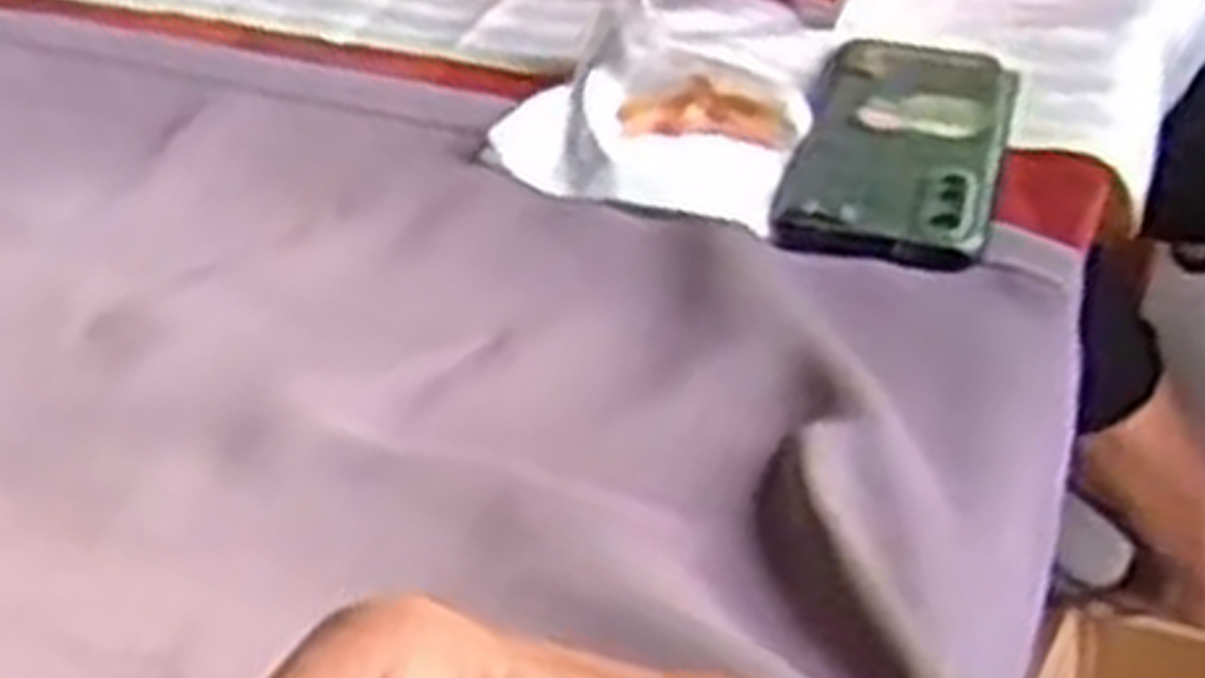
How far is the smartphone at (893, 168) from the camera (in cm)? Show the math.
Opposite edges: (916, 44), (873, 258)
Real span across the line of sight ≈ 8.5 cm
Span in pixels = √((916 − 873)² + (258 − 44)²) = 218 px
Focal length ≈ 2090 px
Depth = focal length × real span / span in pixels = 2090 × 8.5 / 218 = 81.5 cm
